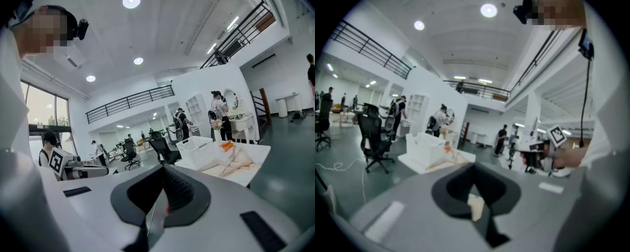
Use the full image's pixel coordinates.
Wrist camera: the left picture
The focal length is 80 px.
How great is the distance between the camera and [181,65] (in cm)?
511.4

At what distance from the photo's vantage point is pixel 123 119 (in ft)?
16.083

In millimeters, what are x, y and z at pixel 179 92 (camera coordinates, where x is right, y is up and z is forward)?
(1211, 1917, 4385)

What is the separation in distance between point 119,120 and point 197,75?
462.2 centimetres

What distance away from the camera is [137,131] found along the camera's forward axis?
266.53 inches

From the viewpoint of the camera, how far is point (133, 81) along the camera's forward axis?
493.4cm

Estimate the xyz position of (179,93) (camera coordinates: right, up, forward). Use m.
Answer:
(1.228, 1.864, 4.335)

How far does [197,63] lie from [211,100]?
5.432 meters

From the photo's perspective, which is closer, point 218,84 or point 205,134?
point 218,84

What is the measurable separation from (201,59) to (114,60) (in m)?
6.949

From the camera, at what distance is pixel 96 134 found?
203.17 inches

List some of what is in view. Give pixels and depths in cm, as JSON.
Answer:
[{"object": "basket", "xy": [199, 150], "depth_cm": 59.5}]

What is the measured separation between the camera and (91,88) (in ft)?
14.822

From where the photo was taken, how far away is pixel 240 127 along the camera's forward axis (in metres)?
1.290

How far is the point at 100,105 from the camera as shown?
4649 millimetres

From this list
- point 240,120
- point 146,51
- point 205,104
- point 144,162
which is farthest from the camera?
point 146,51

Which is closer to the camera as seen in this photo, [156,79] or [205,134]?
[205,134]

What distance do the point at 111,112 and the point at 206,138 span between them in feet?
17.384
